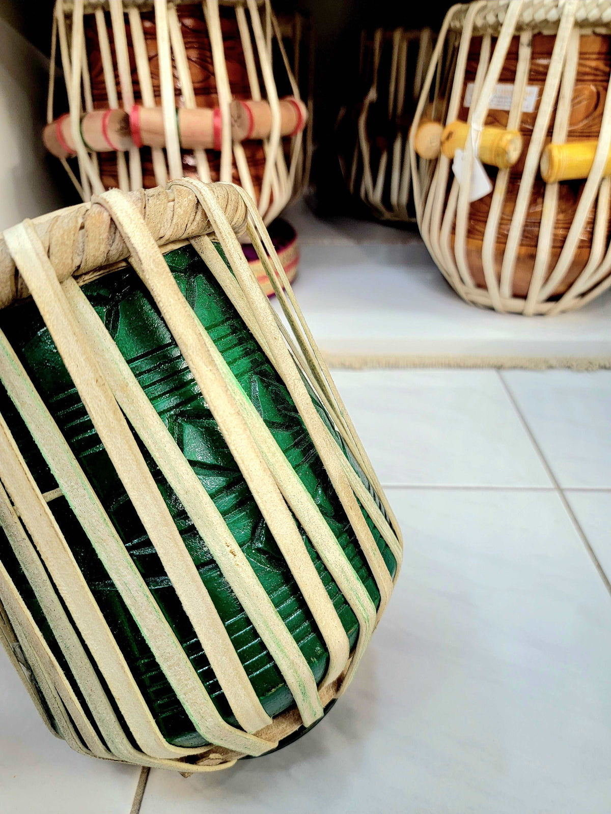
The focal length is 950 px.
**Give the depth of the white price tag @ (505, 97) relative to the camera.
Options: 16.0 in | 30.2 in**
30.2 in

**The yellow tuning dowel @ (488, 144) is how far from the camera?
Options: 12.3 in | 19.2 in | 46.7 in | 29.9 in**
29.9 in

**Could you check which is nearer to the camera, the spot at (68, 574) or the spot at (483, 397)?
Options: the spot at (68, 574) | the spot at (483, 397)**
the spot at (68, 574)

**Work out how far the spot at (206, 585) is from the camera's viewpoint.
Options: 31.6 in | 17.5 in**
17.5 in

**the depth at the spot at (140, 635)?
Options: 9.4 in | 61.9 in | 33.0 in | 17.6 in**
17.6 in

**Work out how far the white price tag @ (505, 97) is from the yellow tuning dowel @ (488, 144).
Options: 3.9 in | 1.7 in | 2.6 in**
1.7 in

